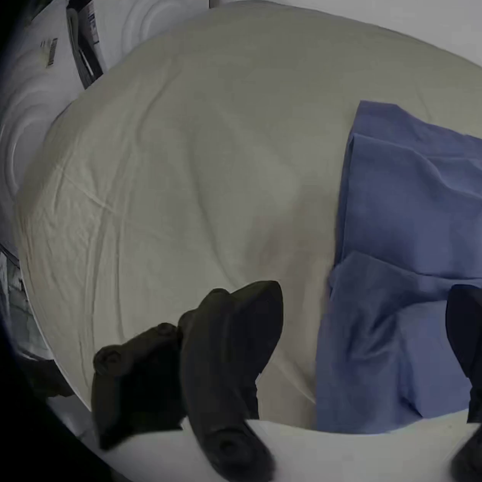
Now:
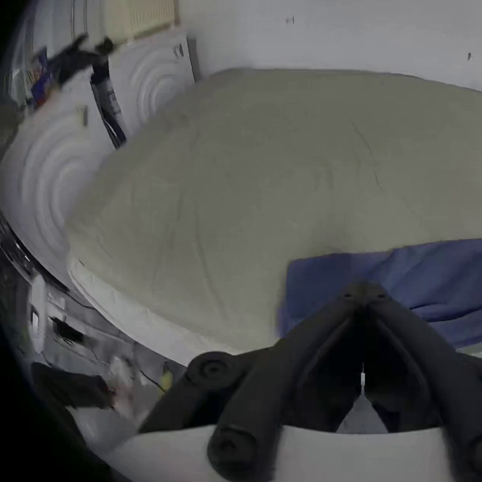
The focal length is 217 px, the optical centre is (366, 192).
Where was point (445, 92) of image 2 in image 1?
out of view
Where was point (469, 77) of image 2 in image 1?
out of view
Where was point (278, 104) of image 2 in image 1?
[304, 59]
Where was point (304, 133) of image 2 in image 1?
[340, 130]
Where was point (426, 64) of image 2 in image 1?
out of view
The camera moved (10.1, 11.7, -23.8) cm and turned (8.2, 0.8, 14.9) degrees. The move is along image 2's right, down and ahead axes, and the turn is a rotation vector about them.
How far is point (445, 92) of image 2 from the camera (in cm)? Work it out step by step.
Same point in image 1: out of view, so can't triangulate
Depth ≈ 90.4 cm
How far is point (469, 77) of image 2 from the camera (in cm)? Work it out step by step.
Same point in image 1: out of view, so can't triangulate
Depth ≈ 105.9 cm
